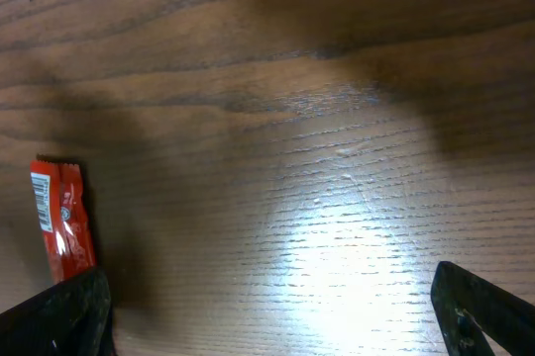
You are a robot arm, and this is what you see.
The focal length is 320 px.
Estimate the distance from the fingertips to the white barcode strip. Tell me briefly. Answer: About 0.149 metres straight-line.
